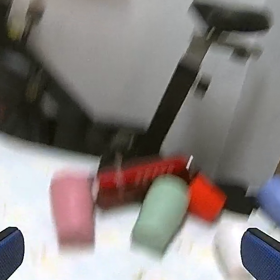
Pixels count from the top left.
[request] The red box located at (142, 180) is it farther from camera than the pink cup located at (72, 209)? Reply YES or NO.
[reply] YES
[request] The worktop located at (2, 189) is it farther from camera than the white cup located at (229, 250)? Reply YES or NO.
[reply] YES
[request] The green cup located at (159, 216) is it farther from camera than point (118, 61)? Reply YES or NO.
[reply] NO
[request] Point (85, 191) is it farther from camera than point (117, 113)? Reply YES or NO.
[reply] NO
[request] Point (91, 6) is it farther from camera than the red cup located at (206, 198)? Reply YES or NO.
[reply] YES
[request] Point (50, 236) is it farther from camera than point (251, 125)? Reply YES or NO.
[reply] NO
